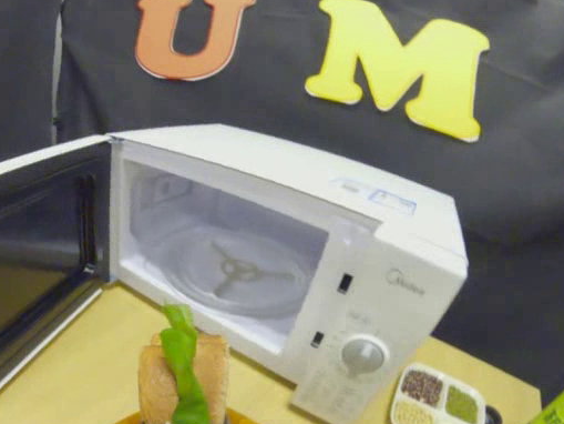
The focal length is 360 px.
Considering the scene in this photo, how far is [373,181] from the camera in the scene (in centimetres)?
47.6

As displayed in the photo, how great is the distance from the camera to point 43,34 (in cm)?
72.6

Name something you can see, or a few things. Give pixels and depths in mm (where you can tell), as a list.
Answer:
- microwave [389,236]: 282 mm
- bare turntable [235,271]: 534 mm
- green bottle [556,413]

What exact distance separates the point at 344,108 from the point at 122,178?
0.44 m

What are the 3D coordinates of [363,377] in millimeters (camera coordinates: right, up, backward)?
(91, -173, -305)

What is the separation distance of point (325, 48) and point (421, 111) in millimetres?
220

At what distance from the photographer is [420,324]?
0.28 metres

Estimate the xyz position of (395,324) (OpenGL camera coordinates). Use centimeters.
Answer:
(10.4, -10.3, -28.5)

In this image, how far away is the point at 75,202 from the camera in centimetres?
37.2

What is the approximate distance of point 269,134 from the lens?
27.79 inches

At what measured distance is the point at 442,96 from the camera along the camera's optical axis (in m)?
0.58

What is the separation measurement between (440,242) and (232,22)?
636 millimetres

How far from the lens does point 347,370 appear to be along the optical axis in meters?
0.31

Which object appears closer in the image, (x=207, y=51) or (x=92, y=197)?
(x=92, y=197)

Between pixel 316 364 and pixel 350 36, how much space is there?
636 millimetres

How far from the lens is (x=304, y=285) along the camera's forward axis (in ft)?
1.71

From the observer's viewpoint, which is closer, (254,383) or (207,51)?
(254,383)

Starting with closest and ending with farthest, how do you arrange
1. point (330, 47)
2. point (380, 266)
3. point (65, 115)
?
point (380, 266), point (330, 47), point (65, 115)
